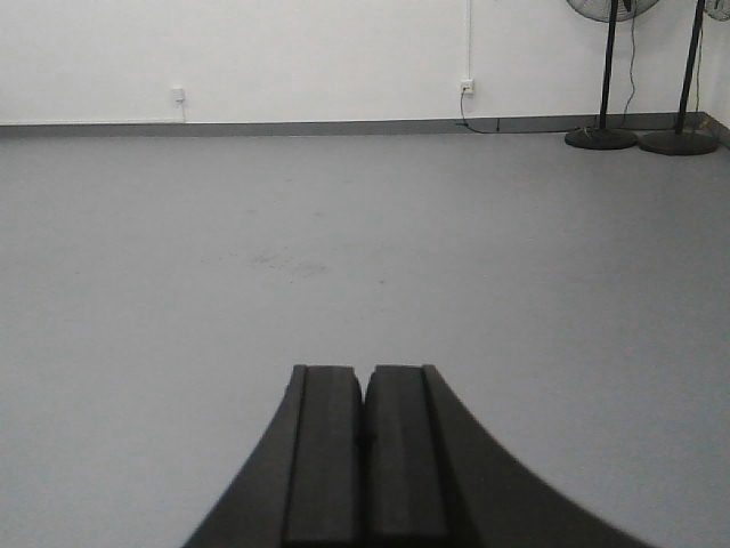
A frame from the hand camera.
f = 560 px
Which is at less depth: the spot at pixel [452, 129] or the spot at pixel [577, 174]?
spot at pixel [577, 174]
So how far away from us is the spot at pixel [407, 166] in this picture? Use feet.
10.3
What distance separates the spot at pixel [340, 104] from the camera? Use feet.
12.4
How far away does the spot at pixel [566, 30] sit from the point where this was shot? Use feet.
10.8
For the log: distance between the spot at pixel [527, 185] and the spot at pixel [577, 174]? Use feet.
0.9
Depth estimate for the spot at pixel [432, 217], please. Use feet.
8.1
